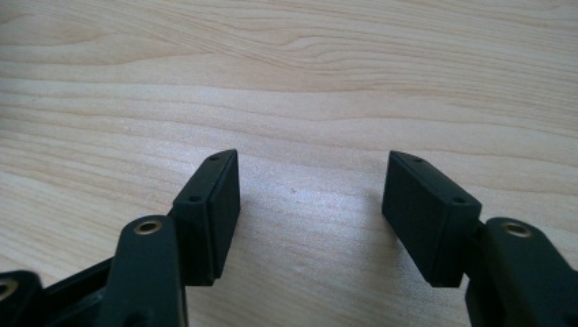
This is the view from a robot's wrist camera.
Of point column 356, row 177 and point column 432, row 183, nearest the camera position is point column 432, row 183.
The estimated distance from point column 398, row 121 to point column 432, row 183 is 2.3 inches.
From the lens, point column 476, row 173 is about 4.5 inches away.
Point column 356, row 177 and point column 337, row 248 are 1.1 inches apart.
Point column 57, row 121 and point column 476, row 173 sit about 6.8 inches from each other.
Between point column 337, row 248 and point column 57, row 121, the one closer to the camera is point column 337, row 248.
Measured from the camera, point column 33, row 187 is 4.4 inches away.
